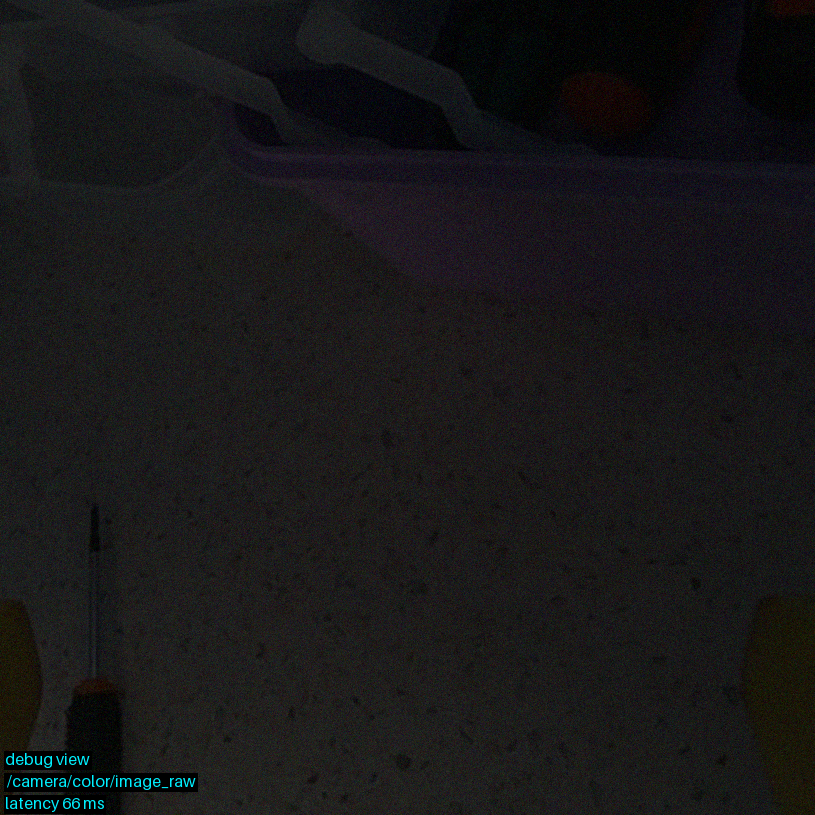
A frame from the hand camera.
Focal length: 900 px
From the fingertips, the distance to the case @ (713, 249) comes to 4in.
